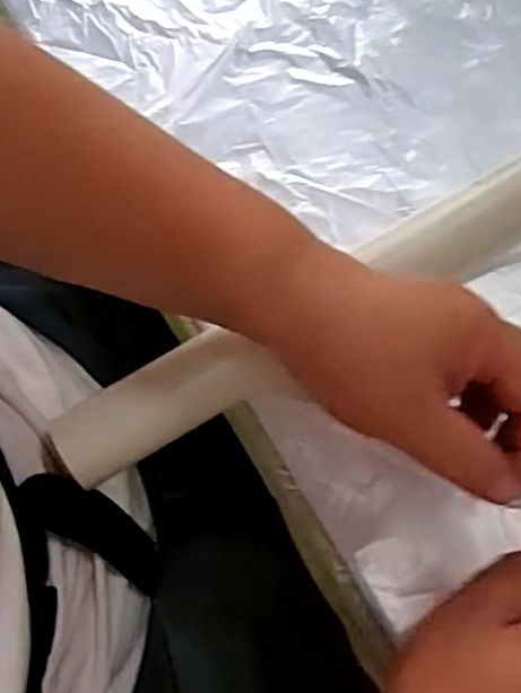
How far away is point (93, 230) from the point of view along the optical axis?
305 millimetres

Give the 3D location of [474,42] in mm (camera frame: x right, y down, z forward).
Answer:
(141, -203, 467)

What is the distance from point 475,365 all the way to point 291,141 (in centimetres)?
22.0

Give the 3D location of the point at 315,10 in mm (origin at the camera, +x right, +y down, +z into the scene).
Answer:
(37, -231, 477)

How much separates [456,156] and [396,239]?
0.306 feet

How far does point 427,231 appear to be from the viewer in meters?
0.38

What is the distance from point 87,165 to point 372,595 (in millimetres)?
231

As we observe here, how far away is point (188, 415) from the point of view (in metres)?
0.36

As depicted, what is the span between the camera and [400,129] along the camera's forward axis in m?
0.45

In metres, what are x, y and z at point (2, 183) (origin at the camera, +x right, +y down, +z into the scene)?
(-0.109, -0.070, 0.297)

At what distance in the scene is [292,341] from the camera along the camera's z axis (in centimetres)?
28.7

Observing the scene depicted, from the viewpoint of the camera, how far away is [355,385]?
286 millimetres

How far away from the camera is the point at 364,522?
0.36 meters

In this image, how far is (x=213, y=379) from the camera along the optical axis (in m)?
0.36

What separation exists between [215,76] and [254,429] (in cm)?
23.4

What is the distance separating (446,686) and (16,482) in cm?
20.5

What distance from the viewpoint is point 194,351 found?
363 mm

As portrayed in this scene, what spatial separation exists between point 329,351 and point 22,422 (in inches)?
6.93
